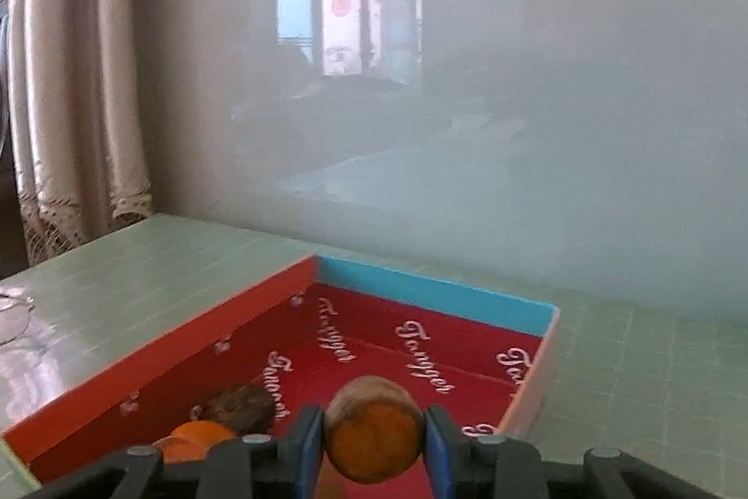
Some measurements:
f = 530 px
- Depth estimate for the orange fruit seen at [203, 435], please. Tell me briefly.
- Looking through the camera, the orange fruit seen at [203, 435] is about 20.9 centimetres away.
